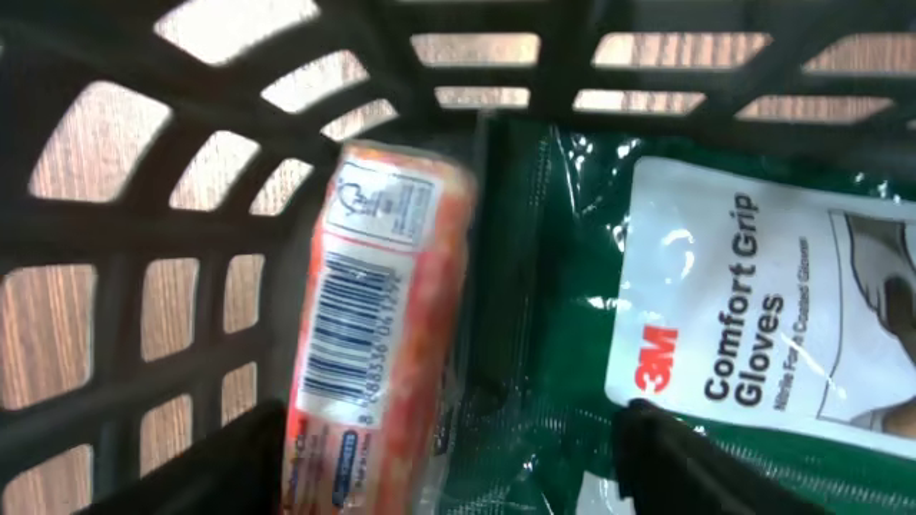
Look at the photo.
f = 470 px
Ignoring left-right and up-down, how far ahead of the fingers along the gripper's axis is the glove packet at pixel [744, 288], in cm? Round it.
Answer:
5 cm.
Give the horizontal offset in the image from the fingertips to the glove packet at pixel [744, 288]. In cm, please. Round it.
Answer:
Maybe 8 cm right.
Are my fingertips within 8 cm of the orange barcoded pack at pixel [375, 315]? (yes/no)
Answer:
yes
